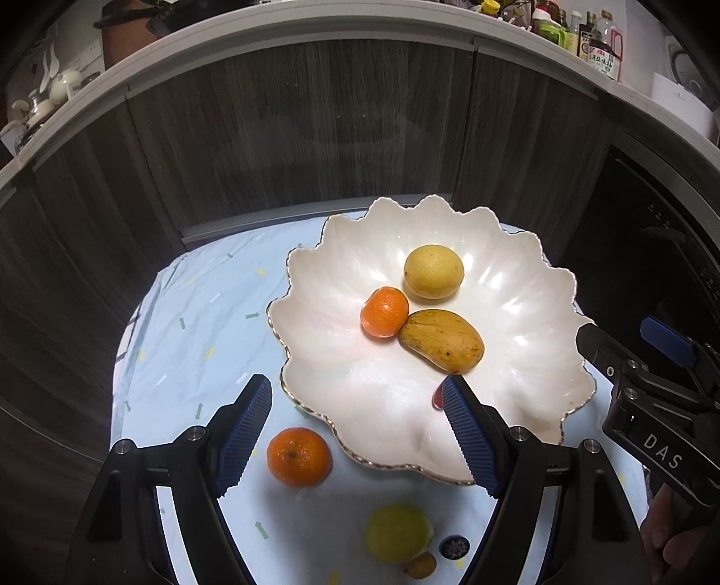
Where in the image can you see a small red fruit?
[437,398]

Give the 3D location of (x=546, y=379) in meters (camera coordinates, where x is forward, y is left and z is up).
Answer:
(0.200, -0.172, -0.066)

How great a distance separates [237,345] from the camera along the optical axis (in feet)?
0.856

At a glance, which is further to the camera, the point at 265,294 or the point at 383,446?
the point at 265,294

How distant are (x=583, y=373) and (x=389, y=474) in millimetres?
180

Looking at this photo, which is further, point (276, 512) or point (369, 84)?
point (369, 84)

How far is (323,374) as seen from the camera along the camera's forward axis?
0.705 feet

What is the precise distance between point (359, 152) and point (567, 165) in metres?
0.512

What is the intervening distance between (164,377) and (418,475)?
0.262 metres

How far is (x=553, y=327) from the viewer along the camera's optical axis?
0.223 m

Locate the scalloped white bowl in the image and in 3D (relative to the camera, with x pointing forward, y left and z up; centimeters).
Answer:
(531, 360), at (22.6, -17.0, -5.3)

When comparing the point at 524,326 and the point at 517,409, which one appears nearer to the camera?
the point at 517,409

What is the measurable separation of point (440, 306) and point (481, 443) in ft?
0.706

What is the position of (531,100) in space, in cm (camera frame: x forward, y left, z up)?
(34.4, -34.2, 40.2)

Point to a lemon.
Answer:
[433, 271]

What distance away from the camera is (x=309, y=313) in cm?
24.1

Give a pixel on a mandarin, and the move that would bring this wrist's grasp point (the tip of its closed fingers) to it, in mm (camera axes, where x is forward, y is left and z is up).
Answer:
(299, 457), offset (37, 39, -69)

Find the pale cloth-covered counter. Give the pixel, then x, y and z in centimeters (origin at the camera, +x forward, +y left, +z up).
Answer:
(189, 324), at (27.5, 19.0, -2.1)

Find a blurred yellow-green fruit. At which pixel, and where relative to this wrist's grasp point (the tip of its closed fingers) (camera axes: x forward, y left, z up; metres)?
(398, 533), offset (-0.003, -0.027, -0.107)

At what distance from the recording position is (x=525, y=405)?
196 millimetres

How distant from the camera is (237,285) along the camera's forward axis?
311 mm

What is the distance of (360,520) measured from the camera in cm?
16.4

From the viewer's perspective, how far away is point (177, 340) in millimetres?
261
